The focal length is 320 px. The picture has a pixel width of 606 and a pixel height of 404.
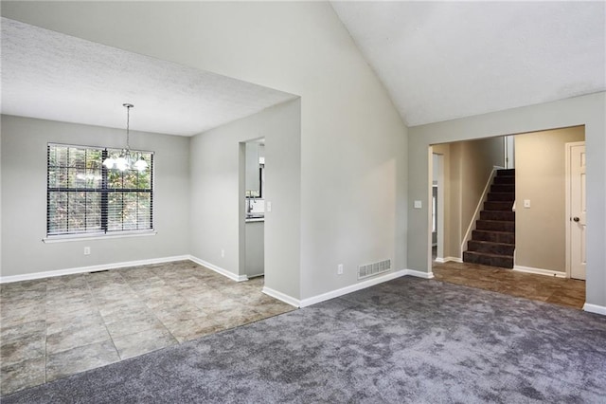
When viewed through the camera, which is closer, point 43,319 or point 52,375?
point 52,375

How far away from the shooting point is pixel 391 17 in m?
3.78

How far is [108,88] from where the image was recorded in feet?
11.5

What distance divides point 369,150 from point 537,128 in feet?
6.71

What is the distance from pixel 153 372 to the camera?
93.0 inches

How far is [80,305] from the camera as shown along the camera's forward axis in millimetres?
3760

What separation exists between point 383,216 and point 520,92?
2.32m

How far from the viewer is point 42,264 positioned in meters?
4.97

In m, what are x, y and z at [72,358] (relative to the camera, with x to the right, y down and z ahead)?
(-1.86, 1.26, 2.57)

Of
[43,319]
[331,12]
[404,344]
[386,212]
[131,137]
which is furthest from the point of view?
[131,137]

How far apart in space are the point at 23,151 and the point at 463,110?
6.51 m

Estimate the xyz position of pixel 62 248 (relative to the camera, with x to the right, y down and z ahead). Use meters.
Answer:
(-3.88, 0.75, 5.12)

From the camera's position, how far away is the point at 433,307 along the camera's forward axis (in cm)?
372

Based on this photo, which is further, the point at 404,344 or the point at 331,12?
the point at 331,12

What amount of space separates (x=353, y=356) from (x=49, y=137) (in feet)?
18.0

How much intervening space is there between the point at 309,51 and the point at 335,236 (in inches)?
89.5

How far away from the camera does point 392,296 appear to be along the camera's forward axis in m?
4.13

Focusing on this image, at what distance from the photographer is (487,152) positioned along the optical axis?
7.12m

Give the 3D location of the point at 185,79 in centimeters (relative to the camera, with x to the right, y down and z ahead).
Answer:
(-118, -123, 320)

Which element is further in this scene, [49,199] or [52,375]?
[49,199]

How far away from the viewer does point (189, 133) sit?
599 centimetres

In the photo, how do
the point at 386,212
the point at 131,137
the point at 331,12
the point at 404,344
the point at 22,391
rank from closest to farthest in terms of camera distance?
the point at 22,391
the point at 404,344
the point at 331,12
the point at 386,212
the point at 131,137

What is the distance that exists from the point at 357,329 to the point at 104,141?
516 centimetres
